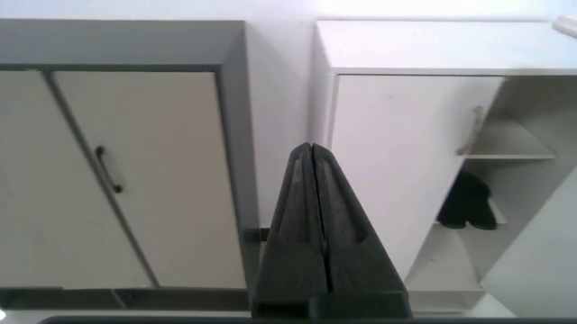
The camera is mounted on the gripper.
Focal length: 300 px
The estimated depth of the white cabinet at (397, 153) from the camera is 585 millimetres.
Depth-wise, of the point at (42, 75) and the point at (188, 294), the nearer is the point at (42, 75).
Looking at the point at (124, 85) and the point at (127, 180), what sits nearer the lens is the point at (124, 85).
